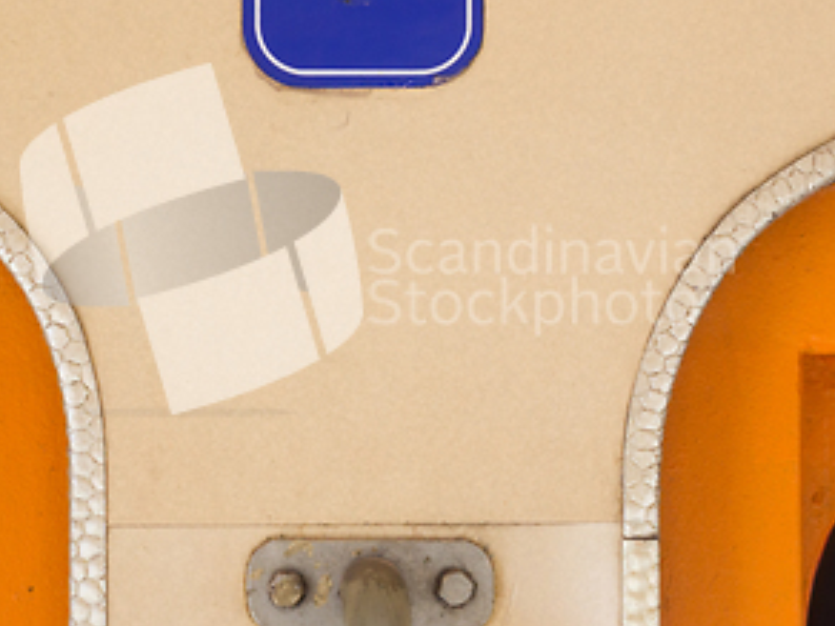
### How far is the metal plate fitting located at (x=318, y=578) from me, looking through this camera in inches?
21.4

